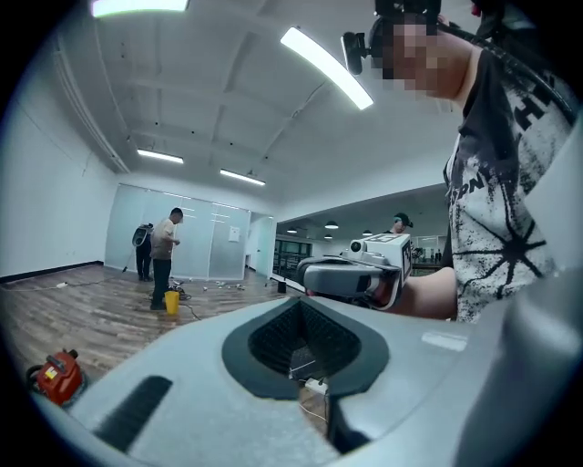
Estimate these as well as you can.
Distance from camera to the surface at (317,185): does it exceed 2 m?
yes
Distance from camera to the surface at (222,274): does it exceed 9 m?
no
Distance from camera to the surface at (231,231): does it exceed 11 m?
no
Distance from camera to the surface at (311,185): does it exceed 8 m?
no
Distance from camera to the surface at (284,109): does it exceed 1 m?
yes
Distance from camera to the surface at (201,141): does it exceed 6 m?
no
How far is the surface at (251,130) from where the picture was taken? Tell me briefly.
2.98 m from the camera.
